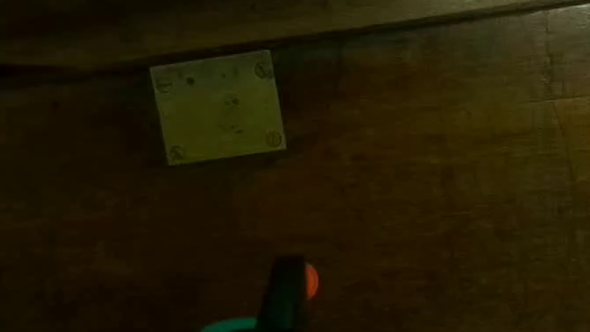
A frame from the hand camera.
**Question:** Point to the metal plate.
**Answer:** x=218, y=107

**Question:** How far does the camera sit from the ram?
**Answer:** I can't find the ram in this picture.

